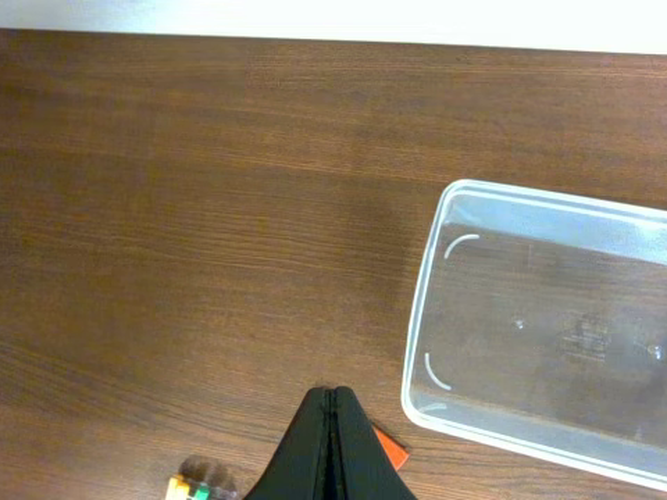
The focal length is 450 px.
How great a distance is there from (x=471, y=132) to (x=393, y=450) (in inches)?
12.37

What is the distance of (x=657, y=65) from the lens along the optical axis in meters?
0.441

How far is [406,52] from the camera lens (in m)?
0.476

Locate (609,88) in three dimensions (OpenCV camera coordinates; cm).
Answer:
(27.4, -16.1, 44.3)

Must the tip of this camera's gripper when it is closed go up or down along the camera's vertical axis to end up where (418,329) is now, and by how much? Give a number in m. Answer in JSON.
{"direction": "down", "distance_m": 0.041}

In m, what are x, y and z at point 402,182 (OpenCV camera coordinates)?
(0.069, -0.067, 0.452)

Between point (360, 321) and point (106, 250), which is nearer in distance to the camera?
point (360, 321)

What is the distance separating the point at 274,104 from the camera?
48.4 centimetres

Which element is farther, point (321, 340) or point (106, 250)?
point (106, 250)

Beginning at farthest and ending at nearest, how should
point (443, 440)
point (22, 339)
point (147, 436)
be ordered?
point (22, 339)
point (147, 436)
point (443, 440)

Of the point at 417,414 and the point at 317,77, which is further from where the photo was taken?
the point at 317,77

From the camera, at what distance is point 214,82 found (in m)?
0.498

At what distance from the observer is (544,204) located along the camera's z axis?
1.414 feet

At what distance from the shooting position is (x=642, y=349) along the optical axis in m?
0.399

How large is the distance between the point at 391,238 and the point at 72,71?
41.9 centimetres

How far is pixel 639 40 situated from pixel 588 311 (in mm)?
268

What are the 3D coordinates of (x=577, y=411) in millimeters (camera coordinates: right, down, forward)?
(217, 144, 397)

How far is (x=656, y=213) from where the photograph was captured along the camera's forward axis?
417 mm

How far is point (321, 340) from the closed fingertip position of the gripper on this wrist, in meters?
0.344

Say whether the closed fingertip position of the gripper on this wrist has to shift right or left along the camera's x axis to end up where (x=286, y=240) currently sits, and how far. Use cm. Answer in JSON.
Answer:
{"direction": "left", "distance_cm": 4.6}

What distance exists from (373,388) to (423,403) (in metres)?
0.048

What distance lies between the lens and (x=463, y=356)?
16.40 inches

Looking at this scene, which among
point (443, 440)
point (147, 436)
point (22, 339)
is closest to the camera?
point (443, 440)

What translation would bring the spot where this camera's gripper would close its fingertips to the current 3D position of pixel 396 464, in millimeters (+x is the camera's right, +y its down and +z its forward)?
(58, 159, 308)

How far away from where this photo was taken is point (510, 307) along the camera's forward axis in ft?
1.374

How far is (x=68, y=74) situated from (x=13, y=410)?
0.377 metres

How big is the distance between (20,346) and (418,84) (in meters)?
0.501
